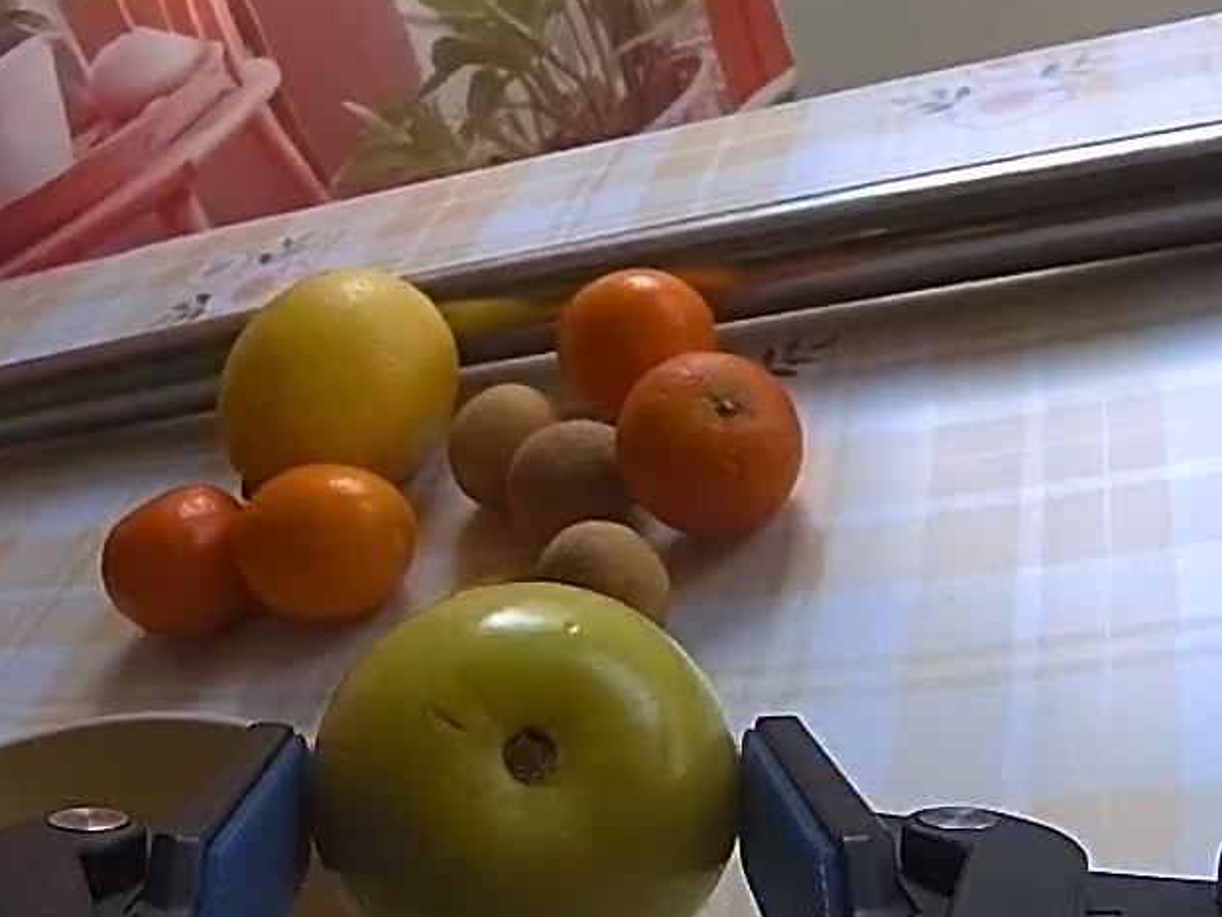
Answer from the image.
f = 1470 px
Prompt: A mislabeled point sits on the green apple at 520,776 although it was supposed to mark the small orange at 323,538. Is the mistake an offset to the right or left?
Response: right

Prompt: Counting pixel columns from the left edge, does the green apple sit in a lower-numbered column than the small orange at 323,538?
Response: no

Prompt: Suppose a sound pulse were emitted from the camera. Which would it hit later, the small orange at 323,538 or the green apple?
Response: the small orange

